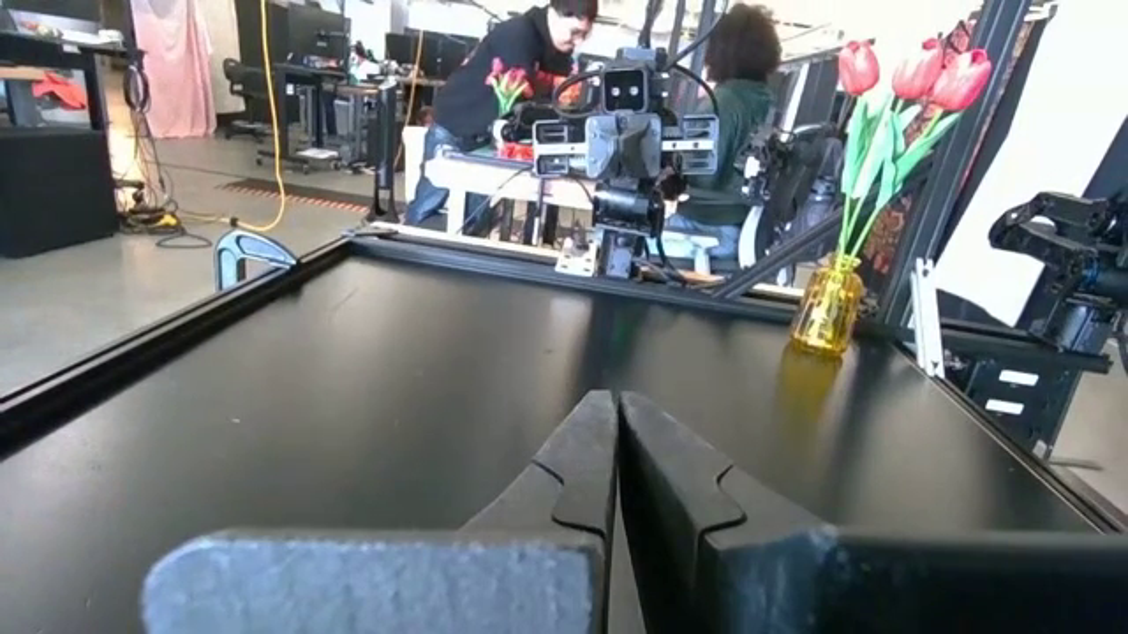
> To carry something from the yellow vase seen at (823, 319) over to the metal clamp seen at (240, 247), which direction in the camera image does the arm travel, right or left?
Left
> Compared with the spot now at the image centre, does the yellow vase seen at (823, 319) slip out of the picture earlier or later when the camera turns right?
Later
> Would lifting the metal clamp seen at (240, 247) straight up in the picture leave it on the right side of the image?
No
